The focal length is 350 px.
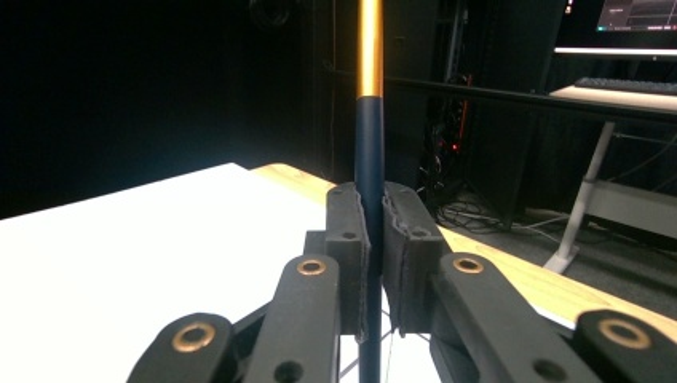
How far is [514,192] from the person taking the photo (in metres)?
1.54

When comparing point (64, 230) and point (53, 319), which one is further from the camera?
point (64, 230)

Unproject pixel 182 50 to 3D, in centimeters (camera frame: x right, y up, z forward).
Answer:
(-48.0, 43.7, 106.7)

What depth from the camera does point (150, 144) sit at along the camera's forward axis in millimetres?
1065

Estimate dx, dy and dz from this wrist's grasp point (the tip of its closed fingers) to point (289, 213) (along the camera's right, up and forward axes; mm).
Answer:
(-72, -22, 342)

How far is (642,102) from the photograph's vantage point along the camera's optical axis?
89.2cm

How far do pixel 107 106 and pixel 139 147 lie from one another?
141mm

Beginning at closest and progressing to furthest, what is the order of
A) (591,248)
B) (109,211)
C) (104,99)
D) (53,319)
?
(53,319) < (109,211) < (104,99) < (591,248)

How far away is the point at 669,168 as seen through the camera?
138.1 cm

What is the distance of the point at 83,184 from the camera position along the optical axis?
961 mm

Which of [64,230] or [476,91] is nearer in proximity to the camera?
[64,230]

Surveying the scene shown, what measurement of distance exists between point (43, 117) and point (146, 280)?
81.9cm

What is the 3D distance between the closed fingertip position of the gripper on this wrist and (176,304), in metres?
0.25

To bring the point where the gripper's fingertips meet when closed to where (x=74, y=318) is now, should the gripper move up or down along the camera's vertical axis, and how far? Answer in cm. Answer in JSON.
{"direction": "down", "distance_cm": 9.6}

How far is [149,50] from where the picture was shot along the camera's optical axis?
1.00 metres

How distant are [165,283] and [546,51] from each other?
1.44 m

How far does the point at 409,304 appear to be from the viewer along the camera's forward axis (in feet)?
0.26

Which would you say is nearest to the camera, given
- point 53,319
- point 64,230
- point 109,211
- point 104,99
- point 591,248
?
point 53,319

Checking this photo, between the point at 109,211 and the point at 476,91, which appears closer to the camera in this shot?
the point at 109,211

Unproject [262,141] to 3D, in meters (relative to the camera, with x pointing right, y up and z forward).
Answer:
(-0.298, 0.199, 1.378)

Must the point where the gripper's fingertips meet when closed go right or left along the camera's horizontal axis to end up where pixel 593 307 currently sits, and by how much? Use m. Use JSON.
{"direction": "right", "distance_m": 0.238}

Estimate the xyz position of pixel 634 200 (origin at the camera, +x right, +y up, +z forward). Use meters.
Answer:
(1.103, -0.034, 1.280)

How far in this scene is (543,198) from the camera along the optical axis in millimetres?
1843

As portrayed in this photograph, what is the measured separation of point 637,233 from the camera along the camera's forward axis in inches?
64.19

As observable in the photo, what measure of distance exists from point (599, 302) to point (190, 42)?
1183 millimetres

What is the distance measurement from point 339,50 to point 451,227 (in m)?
1.00

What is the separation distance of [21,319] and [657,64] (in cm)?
183.8
